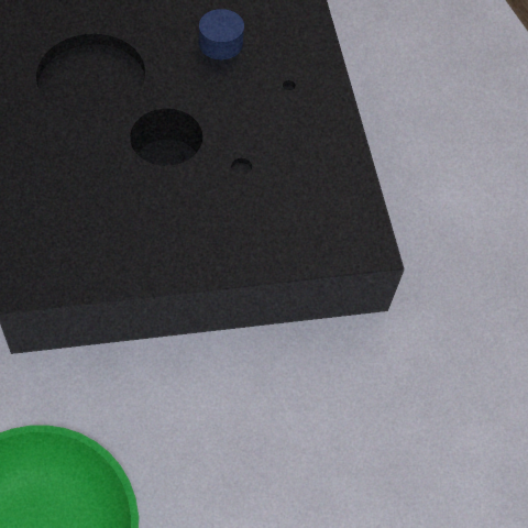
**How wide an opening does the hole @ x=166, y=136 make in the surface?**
3.3 cm

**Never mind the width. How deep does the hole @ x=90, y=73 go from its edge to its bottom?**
0.7 cm

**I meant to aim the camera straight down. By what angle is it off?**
31 deg

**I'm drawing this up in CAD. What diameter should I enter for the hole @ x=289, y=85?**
0.6 cm

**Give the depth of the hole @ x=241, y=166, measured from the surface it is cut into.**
0.3 cm

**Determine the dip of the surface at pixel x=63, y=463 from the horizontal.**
44 deg

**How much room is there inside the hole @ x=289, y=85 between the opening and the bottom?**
0.3 cm

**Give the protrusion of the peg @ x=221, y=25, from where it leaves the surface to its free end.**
1.2 cm

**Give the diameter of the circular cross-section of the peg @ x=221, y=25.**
2.1 cm

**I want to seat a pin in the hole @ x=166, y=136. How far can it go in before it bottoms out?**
2.3 cm

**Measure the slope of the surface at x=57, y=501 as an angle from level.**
0 deg

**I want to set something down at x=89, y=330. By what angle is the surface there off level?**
90 deg

